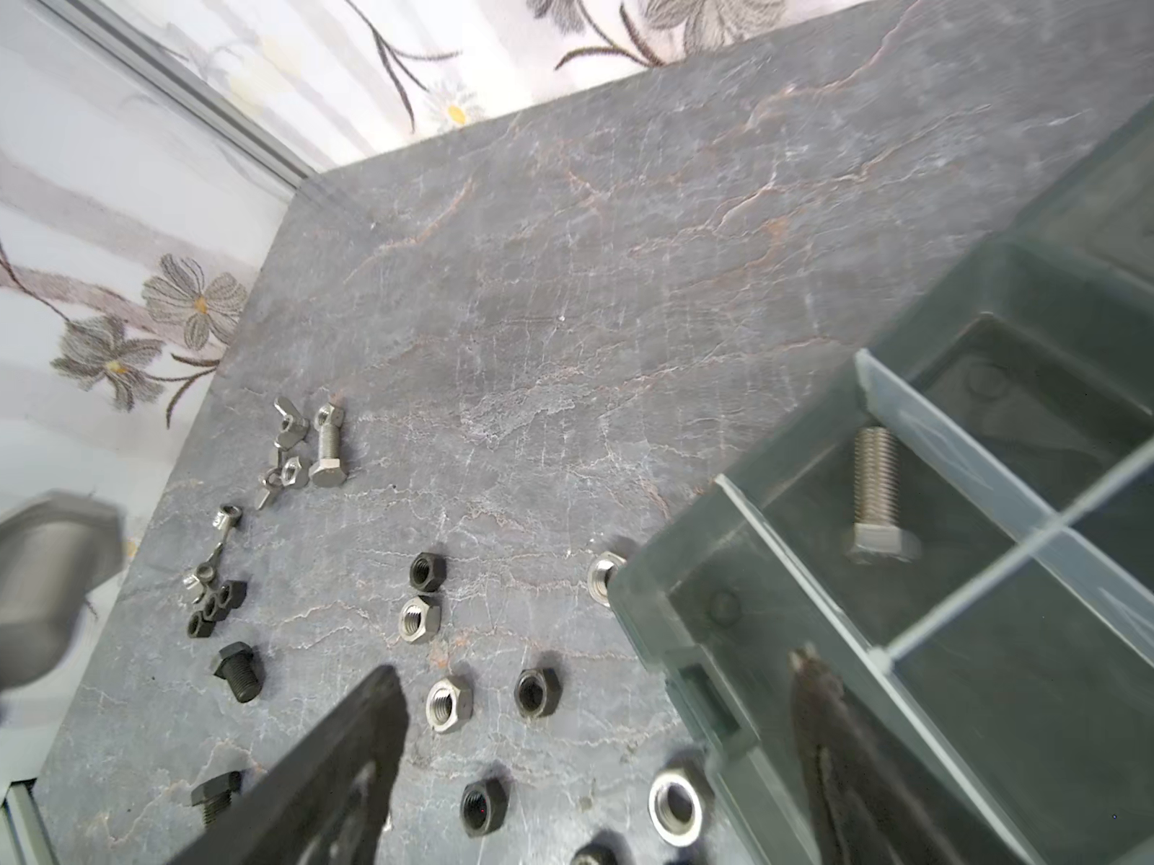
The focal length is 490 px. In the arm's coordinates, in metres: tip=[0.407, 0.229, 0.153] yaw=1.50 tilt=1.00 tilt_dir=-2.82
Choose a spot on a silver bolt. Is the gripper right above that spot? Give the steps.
Silver bolt: pixel (878, 538)
Spot straight below the gripper: (763, 669)
Gap right in the image ≈ 0.052 m
Gap up in the image ≈ 0.042 m
Image right, in the arm's axes = (cos(yaw), sin(yaw)) = (cos(1.50), sin(1.50)) = (0.071, 0.997)
Image up, in the arm's axes = (-sin(yaw), cos(yaw)) = (-0.997, 0.071)
Move = gap right × image right + gap up × image up = 0.052 × (0.071, 0.997) + 0.042 × (-0.997, 0.071) = (-0.038, 0.055) m
Target = tip + move = (0.407, 0.229) + (-0.038, 0.055) = (0.369, 0.284) m
Length of the move = √((-0.038)² + 0.055²) = 0.067 m
Lined up (within 0.02 m)? 0.067 ≥ 0.02, so no
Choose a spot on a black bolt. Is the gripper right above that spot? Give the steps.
Black bolt: pixel (234, 668)
Spot straight below the gripper: (763, 669)
Gap right in the image ≈ -0.387 m
Gap up in the image ≈ -0.002 m
Image right, in the arm's axes = (cos(yaw), sin(yaw)) = (cos(1.50), sin(1.50)) = (0.071, 0.997)
Image up, in the arm's axes = (-sin(yaw), cos(yaw)) = (-0.997, 0.071)
Move = gap right × image right + gap up × image up = -0.387 × (0.071, 0.997) + (-0.002) × (-0.997, 0.071) = (-0.025, -0.386) m
Target = tip + move = (0.407, 0.229) + (-0.025, -0.386) = (0.382, -0.157) m
Length of the move = √((-0.025)² + (-0.386)²) = 0.387 m
Lined up (within 0.02 m)? 0.387 ≥ 0.02, so no
